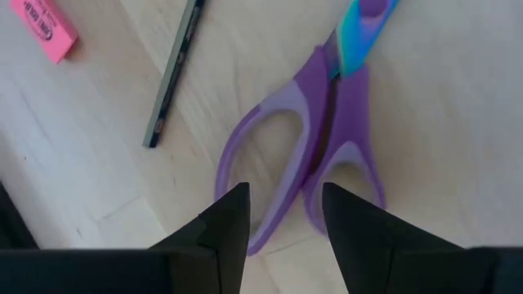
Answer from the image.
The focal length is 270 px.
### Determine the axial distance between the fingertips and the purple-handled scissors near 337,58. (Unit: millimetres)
About 9 millimetres.

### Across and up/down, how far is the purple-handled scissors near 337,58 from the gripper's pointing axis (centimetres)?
Right 1.8 centimetres / up 5.4 centimetres.

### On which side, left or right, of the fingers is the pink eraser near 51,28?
Left.

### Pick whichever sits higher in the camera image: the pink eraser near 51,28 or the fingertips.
The pink eraser near 51,28.

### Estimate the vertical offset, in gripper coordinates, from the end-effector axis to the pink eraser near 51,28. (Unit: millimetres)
Up 68 millimetres.

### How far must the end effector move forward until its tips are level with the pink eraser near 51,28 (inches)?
About 2.1 inches.

